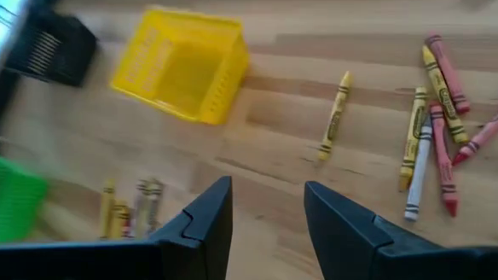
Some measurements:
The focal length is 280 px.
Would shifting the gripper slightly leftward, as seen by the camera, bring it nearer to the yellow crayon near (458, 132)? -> No
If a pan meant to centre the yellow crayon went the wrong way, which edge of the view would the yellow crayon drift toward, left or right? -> Right
